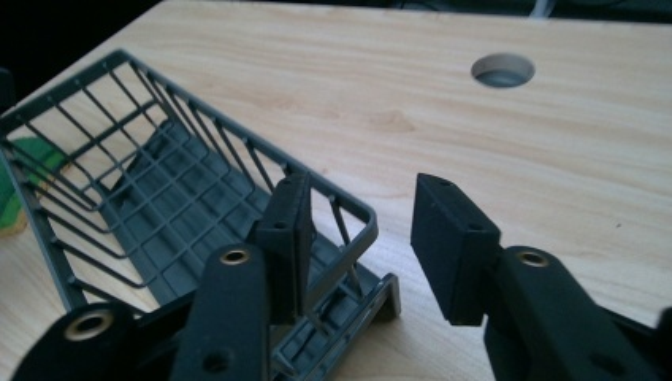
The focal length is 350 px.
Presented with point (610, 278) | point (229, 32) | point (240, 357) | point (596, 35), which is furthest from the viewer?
point (229, 32)

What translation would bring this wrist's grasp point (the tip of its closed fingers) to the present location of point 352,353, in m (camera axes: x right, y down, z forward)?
(0.000, 0.080, 0.069)

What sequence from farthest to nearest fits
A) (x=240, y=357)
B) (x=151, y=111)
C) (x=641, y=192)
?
(x=151, y=111) → (x=641, y=192) → (x=240, y=357)

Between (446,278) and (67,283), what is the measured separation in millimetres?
126

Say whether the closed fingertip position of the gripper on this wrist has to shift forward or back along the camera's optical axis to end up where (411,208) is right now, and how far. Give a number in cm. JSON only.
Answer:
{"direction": "forward", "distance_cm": 11.6}

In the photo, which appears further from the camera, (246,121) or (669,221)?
(246,121)

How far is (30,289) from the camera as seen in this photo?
25.5 centimetres

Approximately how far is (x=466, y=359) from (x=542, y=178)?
12.5cm

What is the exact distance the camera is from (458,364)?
16.8 cm

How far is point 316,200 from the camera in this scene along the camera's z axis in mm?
250

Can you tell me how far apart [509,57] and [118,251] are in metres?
0.356

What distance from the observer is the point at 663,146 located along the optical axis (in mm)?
216

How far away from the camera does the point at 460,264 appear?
74mm

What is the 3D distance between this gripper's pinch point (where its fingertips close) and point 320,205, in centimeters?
13.5

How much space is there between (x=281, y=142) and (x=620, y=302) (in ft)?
0.806

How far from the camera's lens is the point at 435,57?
0.321 m

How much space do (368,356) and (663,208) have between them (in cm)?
18.4

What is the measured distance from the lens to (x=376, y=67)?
33.1 centimetres

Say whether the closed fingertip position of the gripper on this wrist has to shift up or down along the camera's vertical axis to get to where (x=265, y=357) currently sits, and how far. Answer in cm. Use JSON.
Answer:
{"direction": "down", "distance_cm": 1.7}

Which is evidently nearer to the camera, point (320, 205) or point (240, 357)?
point (240, 357)

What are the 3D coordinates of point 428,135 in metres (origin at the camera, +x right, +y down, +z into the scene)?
(0.071, -0.042, 0.264)

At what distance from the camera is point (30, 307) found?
24.6 centimetres

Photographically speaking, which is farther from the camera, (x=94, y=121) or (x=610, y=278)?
(x=94, y=121)

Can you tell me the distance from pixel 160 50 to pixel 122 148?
19.2 cm

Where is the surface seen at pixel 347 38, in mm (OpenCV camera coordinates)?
(14, -165, 374)

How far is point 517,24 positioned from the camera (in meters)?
0.326

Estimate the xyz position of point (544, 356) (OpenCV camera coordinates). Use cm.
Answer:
(3.1, 2.5, 5.1)
